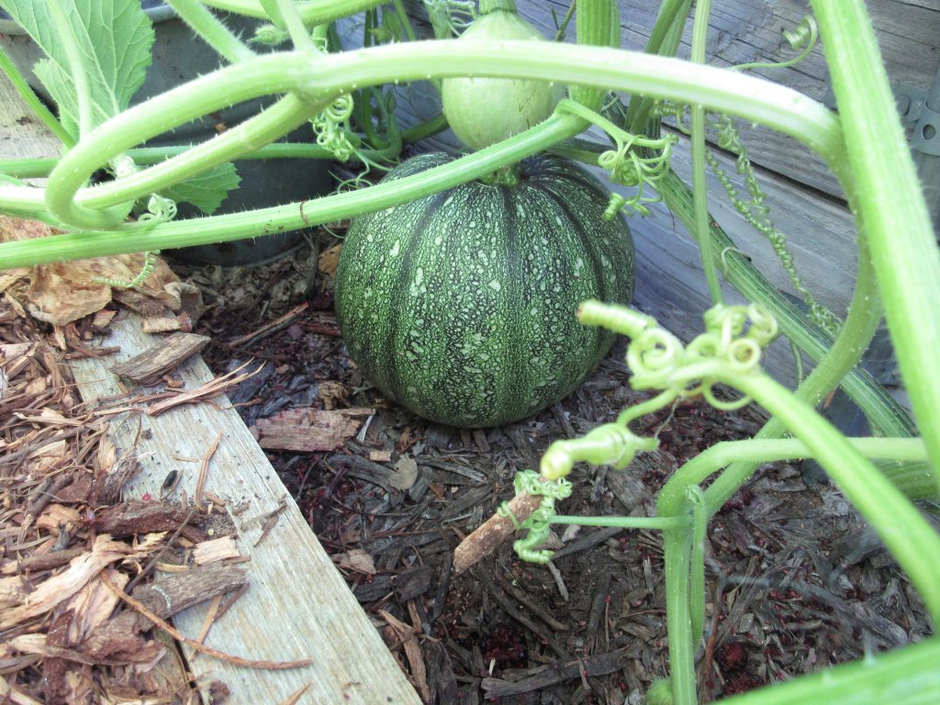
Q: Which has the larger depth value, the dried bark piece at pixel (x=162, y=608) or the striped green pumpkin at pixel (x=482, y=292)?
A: striped green pumpkin
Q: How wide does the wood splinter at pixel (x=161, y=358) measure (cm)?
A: 1.8
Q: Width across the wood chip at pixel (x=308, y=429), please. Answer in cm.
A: 2.9
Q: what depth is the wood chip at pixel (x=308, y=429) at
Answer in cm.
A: 66.5
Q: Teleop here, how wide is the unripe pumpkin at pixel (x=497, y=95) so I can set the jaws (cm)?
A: 8.5
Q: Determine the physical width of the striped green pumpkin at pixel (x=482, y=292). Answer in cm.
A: 18.7
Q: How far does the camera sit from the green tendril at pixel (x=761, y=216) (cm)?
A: 55.1
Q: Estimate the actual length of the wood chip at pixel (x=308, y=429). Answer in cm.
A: 8.2
